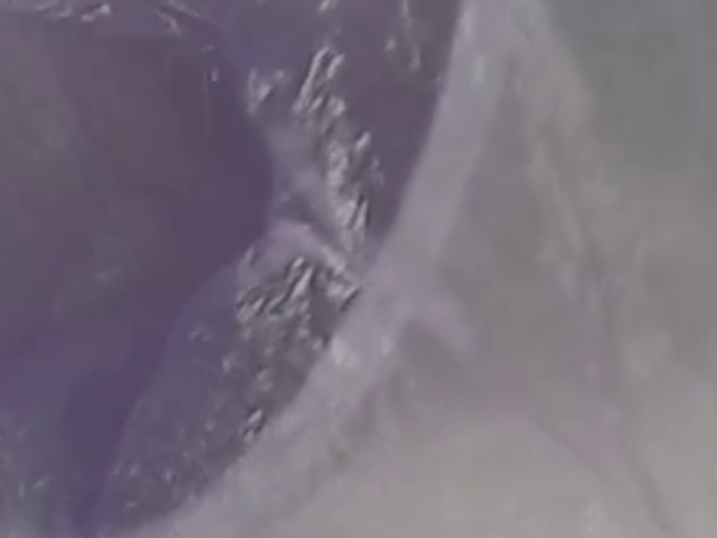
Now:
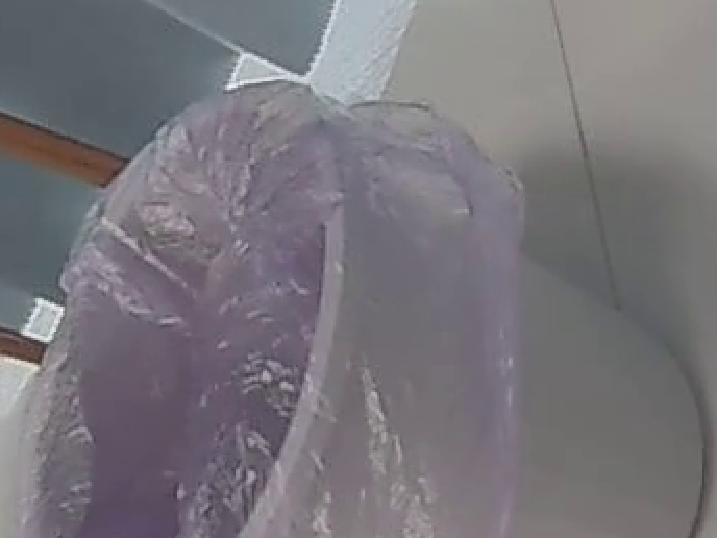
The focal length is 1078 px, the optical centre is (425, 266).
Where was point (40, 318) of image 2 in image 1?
out of view
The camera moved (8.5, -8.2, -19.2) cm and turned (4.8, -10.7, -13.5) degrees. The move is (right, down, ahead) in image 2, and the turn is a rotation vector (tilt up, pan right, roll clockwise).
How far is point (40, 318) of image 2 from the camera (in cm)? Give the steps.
In image 1: out of view, so can't triangulate
Estimated depth ~ 108.5 cm
